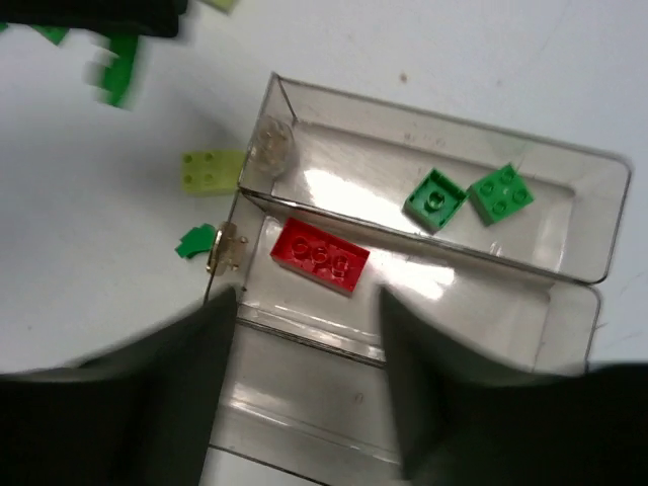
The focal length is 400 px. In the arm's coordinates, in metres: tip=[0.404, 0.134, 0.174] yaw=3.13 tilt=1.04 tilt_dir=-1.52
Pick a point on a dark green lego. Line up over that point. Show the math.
Dark green lego: at (498, 194)
Where the gripper would land: (337, 301)
Offset right in the picture ≈ 0.113 m
Offset up in the picture ≈ 0.074 m
Picture right, in the arm's axes = (cos(yaw), sin(yaw)) = (cos(3.13), sin(3.13)) = (-1.000, 0.012)
Picture up, in the arm's axes = (-sin(yaw), cos(yaw)) = (-0.012, -1.000)
Move = offset right * picture right + offset up * picture up = 0.113 * (-1.000, 0.012) + 0.074 * (-0.012, -1.000) = (-0.114, -0.073) m
Target = tip + move = (0.404, 0.134) + (-0.114, -0.073) = (0.290, 0.061) m
Distance to move = sqrt((-0.114)^2 + (-0.073)^2) = 0.135 m
Lined up to begin with (within 0.02 m)? 0.135 >= 0.02, so no
